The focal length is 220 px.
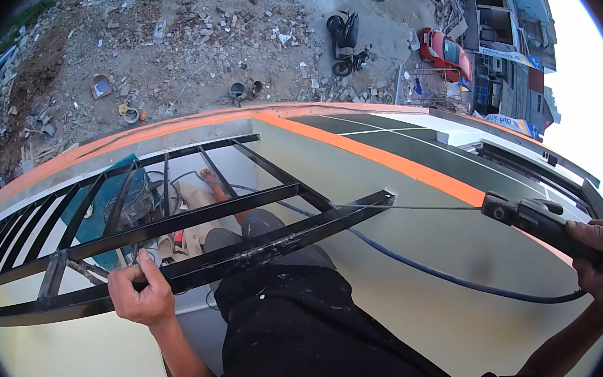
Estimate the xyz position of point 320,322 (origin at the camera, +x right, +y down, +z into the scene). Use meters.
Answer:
(0.029, 0.207, 0.298)

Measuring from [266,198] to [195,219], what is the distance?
0.538ft

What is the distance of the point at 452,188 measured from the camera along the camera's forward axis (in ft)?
1.211

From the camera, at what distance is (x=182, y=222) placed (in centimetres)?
42.5

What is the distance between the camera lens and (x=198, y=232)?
1.078m

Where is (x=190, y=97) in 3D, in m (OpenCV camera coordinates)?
(-2.234, -1.852, 3.824)

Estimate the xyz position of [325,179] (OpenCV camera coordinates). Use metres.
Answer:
(0.067, -0.025, 0.616)

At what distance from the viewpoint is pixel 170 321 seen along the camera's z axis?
231mm

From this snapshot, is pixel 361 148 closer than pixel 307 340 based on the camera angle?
No

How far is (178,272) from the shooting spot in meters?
0.266

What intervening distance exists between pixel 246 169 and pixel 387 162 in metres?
0.966

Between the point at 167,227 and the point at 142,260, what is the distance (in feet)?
0.776

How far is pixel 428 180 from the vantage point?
0.406 m

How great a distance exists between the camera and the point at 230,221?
3.873 feet

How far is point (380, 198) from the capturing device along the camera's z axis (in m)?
0.462

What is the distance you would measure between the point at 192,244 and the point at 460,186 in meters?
1.144

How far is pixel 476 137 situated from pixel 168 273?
91.02 inches

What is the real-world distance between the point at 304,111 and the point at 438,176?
152.5 centimetres

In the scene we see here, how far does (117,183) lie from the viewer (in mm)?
843
